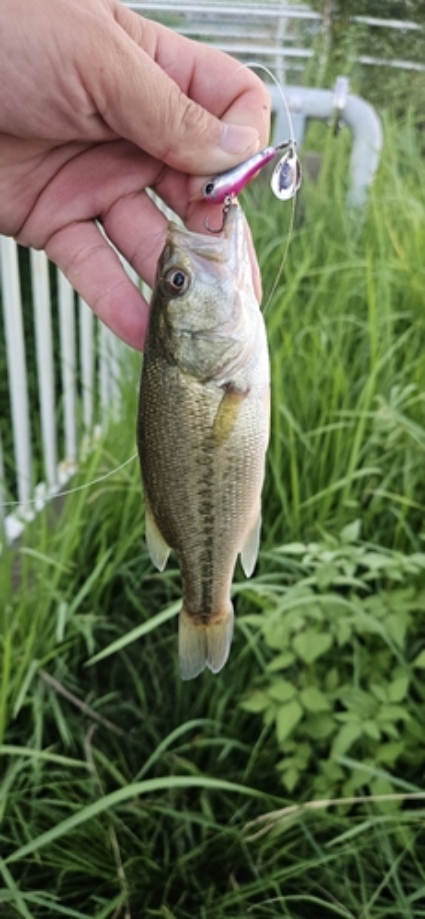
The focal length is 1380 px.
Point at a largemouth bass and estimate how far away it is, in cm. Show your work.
Pixel: (205, 431)
Endpoints: (197, 673), (234, 203)
Size in pixels = sqrt((234 - 197)^2 + (673 - 203)^2) = 471 px
Real size ≈ 19.2 cm
Depth = focal length * real size / size in pixels = 1380 * 19.2 / 471 = 56.3 cm
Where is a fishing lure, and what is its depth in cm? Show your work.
Pixel: (252, 168)
Endpoints: (203, 192), (298, 162)
Size in pixels = sqrt((298 - 203)^2 + (192 - 162)^2) = 100 px
Real size ≈ 4.1 cm
Depth = focal length * real size / size in pixels = 1380 * 4.1 / 100 = 56.6 cm
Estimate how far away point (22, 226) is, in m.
0.68
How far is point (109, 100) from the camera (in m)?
0.59
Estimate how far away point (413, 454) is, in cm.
81.7
